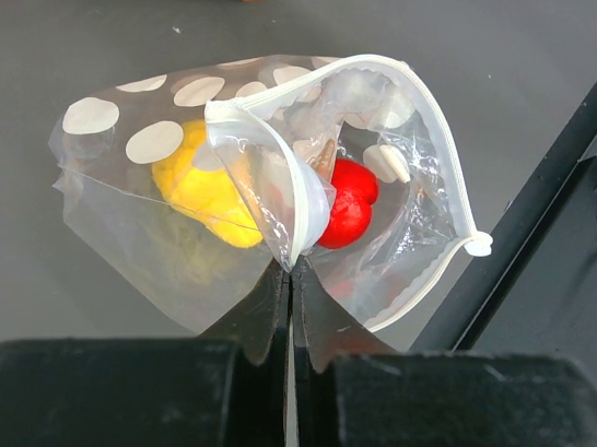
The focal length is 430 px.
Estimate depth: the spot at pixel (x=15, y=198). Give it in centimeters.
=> Approx. 28.6 centimeters
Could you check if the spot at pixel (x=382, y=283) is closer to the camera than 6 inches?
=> No
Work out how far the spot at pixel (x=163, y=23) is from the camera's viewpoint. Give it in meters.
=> Approx. 0.323 meters
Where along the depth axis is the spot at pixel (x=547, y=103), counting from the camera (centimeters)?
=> Approx. 39.4 centimeters
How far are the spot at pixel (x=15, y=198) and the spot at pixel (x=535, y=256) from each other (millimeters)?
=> Approx. 408 millimeters
